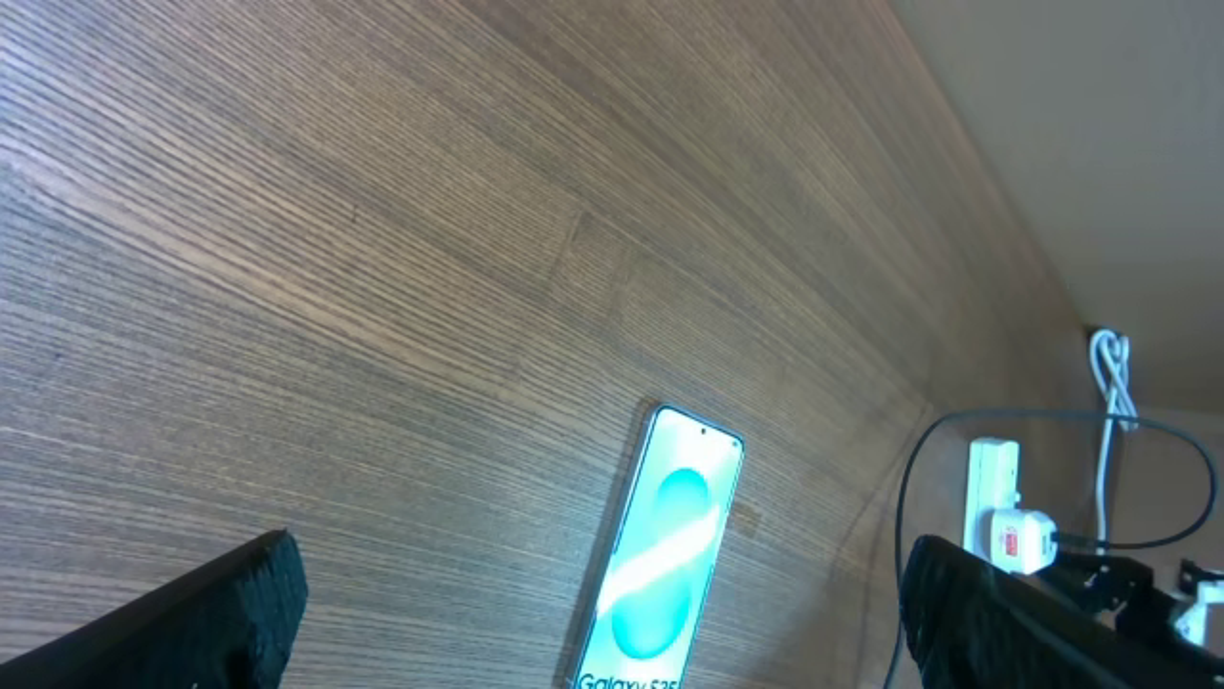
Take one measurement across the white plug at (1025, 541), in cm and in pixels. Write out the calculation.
Real span ≈ 4.9 cm
Edges: (991, 541), (1054, 541)
Span in pixels = 1054 − 991 = 63 px
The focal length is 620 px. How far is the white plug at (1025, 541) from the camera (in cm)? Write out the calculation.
Distance from the camera = focal length × real span / span in pixels = 620 × 4.9 / 63 = 48.2 cm
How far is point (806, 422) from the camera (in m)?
0.393
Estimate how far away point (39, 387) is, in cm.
17.0
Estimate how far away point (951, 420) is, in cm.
52.5
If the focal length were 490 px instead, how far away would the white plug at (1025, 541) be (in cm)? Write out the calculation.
Distance from the camera = focal length × real span / span in pixels = 490 × 4.9 / 63 = 38.1 cm
